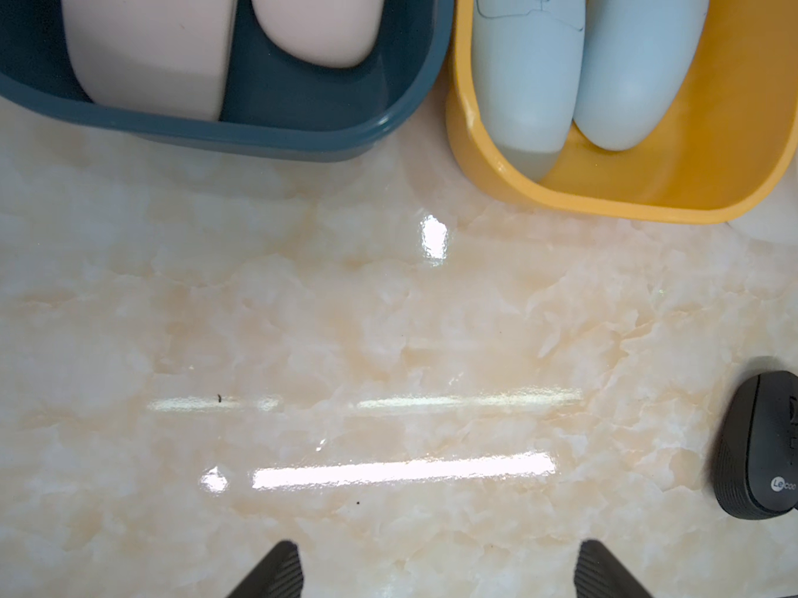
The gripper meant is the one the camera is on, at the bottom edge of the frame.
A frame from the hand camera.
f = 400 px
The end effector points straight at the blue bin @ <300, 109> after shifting 6.8 cm to the left and 9.6 cm up.
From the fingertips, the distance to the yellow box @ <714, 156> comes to 23.5 cm.
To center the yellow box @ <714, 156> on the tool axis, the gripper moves 14.5 cm to the right and 7.6 cm up.
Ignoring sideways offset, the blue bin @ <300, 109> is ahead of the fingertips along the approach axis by 15.4 cm.
